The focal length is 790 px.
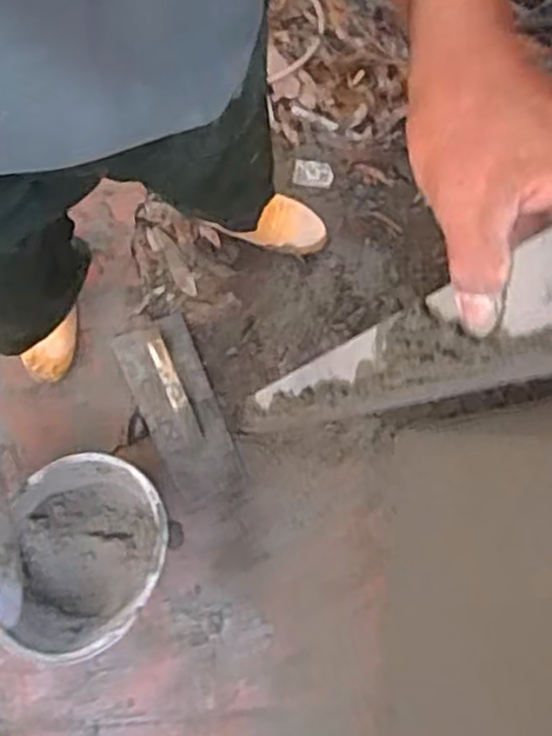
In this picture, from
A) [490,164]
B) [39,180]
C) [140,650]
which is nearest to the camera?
[490,164]

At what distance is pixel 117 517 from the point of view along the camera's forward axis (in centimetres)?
126.2

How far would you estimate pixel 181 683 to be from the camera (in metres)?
1.293

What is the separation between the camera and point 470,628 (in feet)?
4.399

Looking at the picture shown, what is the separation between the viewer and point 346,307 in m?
1.370

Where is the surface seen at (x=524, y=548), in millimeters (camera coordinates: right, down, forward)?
(381, 271, 1355)

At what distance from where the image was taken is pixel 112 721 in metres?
1.287

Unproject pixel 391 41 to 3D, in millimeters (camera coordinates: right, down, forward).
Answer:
(215, -605, 1427)

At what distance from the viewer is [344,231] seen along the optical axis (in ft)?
4.569

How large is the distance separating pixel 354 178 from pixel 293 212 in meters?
0.144

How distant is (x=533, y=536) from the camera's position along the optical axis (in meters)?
1.351

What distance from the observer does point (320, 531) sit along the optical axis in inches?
52.67

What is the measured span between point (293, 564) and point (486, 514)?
31.9cm

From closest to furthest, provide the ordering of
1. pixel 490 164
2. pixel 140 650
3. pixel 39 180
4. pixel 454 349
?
pixel 490 164 → pixel 454 349 → pixel 39 180 → pixel 140 650

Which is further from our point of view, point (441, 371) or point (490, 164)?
point (441, 371)

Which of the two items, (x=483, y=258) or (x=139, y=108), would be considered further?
(x=139, y=108)

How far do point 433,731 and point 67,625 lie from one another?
1.845ft

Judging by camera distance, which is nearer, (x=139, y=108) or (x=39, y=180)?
(x=139, y=108)

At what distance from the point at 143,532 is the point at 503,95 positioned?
102.5cm

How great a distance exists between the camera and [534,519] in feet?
4.459

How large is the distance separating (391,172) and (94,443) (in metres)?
0.700

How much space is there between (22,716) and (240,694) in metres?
0.342

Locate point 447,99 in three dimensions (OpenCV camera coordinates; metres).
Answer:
(0.072, -0.114, 0.331)
